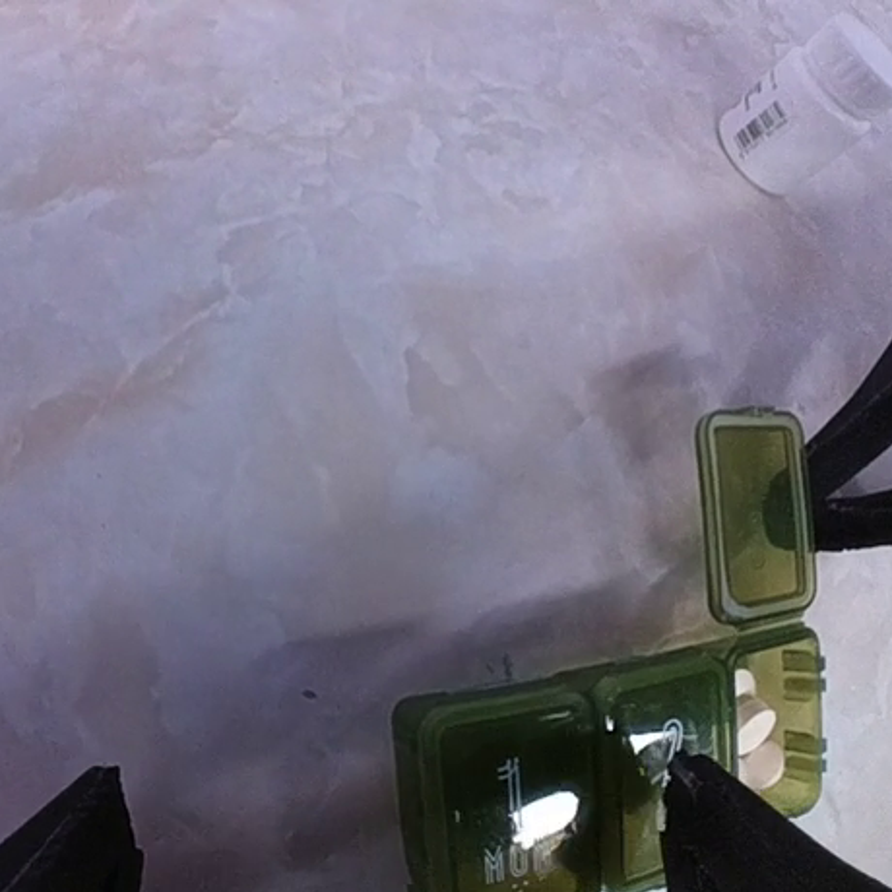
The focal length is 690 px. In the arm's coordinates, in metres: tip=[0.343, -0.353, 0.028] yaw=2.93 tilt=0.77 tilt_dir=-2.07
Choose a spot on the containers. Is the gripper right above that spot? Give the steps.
Containers: at (514, 817)
Going straight down, the gripper lands at: (398, 805)
Error right in the image ≈ 0.016 m
Error up in the image ≈ -0.003 m
Image right, in the arm's axes = (cos(yaw), sin(yaw)) = (cos(2.93), sin(2.93)) = (-0.978, 0.210)
Image up, in the arm's axes = (-sin(yaw), cos(yaw)) = (-0.210, -0.978)
Move = error right × image right + error up × image up = 0.016 × (-0.978, 0.210) + (-0.003) × (-0.210, -0.978) = (-0.015, 0.006) m
Target = tip + move = (0.343, -0.353) + (-0.015, 0.006) = (0.328, -0.347) m
Distance to move = √((-0.015)² + 0.006²) = 0.016 m
Lined up (within 0.02 m)? 0.016 < 0.02, so yes
